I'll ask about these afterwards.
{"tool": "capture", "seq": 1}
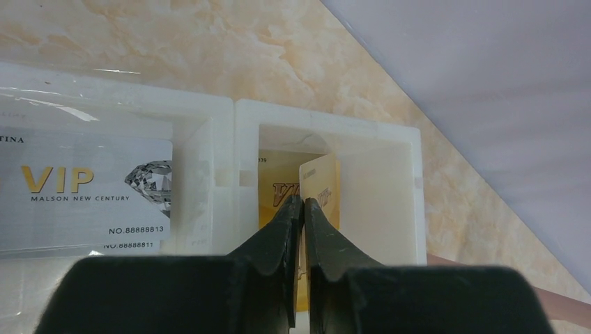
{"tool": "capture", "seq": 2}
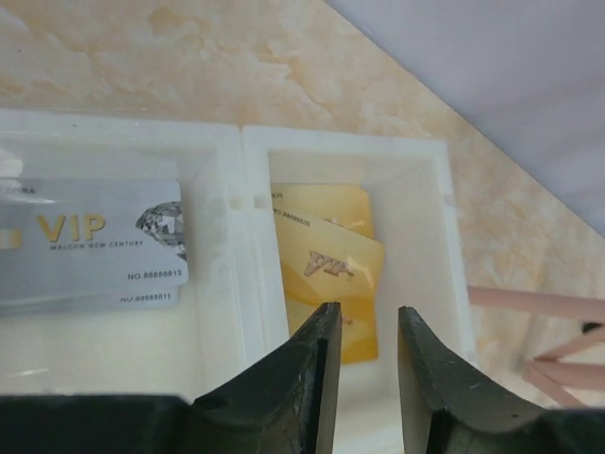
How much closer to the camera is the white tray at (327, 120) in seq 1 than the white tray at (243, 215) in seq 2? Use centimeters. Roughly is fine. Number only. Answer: 5
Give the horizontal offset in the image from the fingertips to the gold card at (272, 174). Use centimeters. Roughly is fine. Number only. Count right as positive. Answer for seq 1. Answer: -2
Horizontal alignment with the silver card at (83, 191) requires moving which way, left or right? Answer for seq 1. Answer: left
